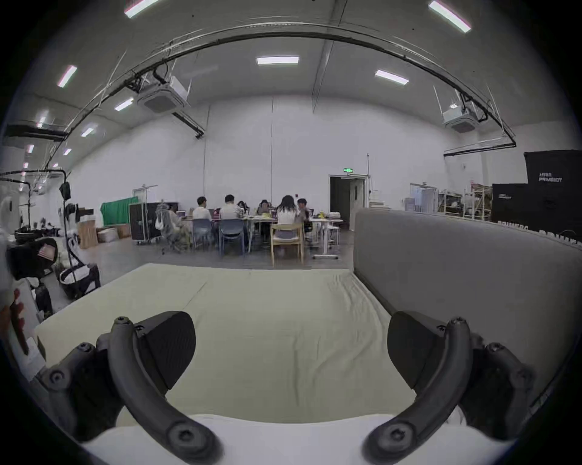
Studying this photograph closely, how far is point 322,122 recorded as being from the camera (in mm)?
5674

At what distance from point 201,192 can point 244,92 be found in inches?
170.32

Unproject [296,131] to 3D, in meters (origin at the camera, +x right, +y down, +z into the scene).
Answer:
(0.201, -3.770, 5.711)

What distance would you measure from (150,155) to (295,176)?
661.4 centimetres

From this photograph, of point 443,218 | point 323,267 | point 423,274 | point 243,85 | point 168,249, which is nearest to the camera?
point 443,218

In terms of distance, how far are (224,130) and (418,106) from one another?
8.282 metres

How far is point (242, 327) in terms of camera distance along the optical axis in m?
0.682

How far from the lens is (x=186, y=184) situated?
19.278 ft

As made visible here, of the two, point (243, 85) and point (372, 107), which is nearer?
point (243, 85)

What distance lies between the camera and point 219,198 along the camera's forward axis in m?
5.997

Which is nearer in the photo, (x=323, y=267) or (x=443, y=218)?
(x=443, y=218)

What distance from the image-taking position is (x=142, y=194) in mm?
5821

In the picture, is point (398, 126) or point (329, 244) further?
point (398, 126)

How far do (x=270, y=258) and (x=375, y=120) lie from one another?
272.74 inches

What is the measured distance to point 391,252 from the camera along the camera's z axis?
0.771 m

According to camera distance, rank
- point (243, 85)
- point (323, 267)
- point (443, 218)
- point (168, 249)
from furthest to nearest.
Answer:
point (243, 85), point (168, 249), point (323, 267), point (443, 218)

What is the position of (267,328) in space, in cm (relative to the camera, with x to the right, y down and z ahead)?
(-10.4, 42.2, 68.2)

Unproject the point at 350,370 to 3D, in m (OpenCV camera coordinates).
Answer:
(0.200, 0.463, 0.441)

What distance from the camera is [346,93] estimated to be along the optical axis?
5107 millimetres

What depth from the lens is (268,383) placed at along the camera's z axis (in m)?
0.401

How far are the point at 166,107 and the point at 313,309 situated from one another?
454.9 cm

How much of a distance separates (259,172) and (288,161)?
110.4 cm

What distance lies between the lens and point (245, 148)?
18.848ft
